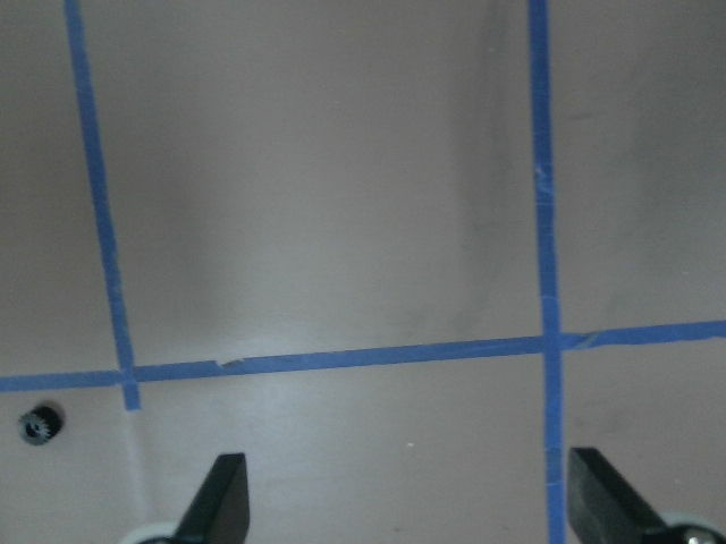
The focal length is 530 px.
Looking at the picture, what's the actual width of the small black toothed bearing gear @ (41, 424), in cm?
approx. 2.8 centimeters
